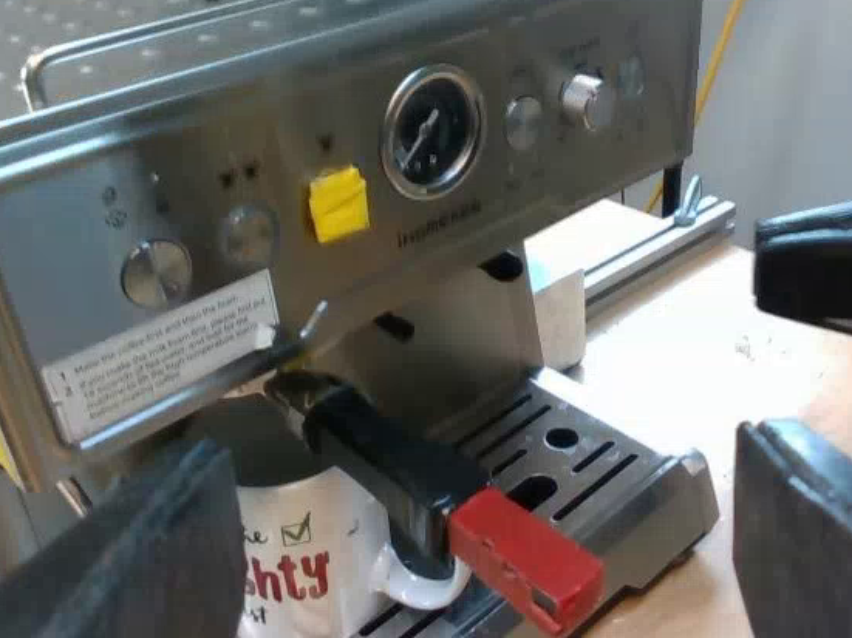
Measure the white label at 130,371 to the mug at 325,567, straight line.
15.9 cm.
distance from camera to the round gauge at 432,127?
31.6 cm.
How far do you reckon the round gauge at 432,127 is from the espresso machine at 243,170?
7.4 cm.
